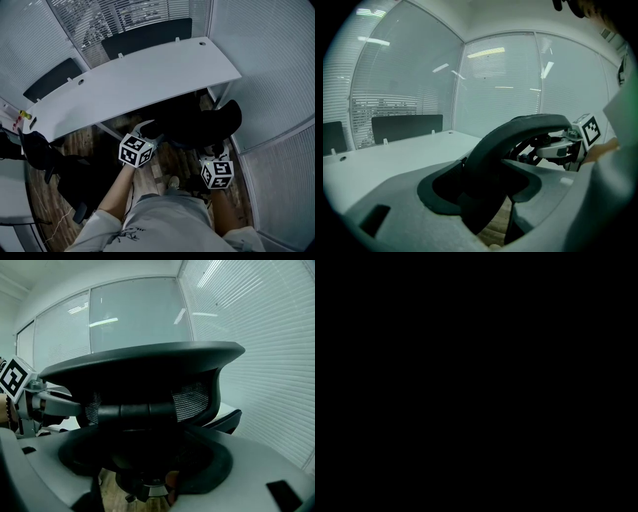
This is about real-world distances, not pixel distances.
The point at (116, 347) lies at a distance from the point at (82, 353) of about 45.6 cm.
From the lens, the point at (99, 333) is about 90.4 cm away.
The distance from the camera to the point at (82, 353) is 91.0 cm.
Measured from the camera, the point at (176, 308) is 99.0 cm away.
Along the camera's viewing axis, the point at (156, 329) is 100.2 cm out.
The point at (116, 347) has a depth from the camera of 96.7 cm.
